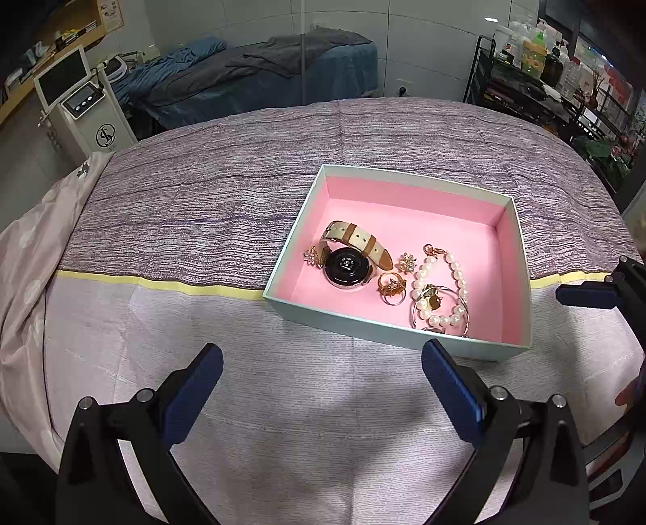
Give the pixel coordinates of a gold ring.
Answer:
(391, 288)

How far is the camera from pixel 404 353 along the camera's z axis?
0.184 m

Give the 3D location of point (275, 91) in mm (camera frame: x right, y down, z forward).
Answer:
(-174, -672, 726)

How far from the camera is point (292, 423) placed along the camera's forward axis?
0.165 metres

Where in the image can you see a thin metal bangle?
(440,313)

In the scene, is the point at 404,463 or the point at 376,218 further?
the point at 376,218

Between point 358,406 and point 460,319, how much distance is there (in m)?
0.112

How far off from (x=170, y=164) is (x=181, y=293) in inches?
10.93

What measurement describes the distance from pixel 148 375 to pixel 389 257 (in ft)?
0.820

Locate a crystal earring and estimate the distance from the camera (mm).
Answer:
(311, 255), 229 mm

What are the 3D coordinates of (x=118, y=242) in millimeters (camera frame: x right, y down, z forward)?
(-301, -44, 272)

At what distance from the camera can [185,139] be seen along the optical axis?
1.288ft

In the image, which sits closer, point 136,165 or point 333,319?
point 333,319

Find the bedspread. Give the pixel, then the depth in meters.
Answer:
(202, 226), 0.275 meters

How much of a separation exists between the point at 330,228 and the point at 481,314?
0.506 feet

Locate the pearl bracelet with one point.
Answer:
[444,291]

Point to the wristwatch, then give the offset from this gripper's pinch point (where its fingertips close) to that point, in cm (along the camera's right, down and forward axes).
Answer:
(348,265), offset (2.4, -4.1, 9.1)

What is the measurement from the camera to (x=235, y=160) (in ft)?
1.089

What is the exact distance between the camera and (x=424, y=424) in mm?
152

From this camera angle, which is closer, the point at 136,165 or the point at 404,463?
the point at 404,463

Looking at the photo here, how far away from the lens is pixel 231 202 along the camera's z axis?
11.33 inches

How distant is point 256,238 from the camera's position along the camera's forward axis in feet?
0.854

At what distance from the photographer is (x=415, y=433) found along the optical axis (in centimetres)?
15.0
